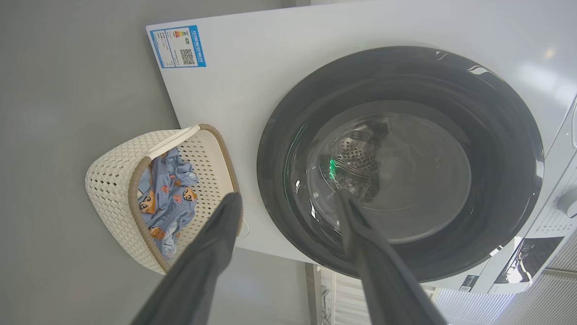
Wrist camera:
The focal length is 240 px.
Input: For this image, determine the depth of pixel (295, 118). Report lengths in cm.
Output: 38.9 cm.
Input: Work out how far pixel (468, 59) is from pixel (295, 118). Report lengths in cm.
Output: 25.1 cm.
Input: Tell me how far it is between pixel (38, 285) and pixel (405, 85). Report lengths in cm.
Output: 60.3 cm.
Input: What is the distance between the camera and pixel (38, 285)? Report lengths in cm.
Output: 34.2 cm.
Input: distance from camera to pixel (403, 124)? Report lengths in cm.
Output: 40.8 cm.
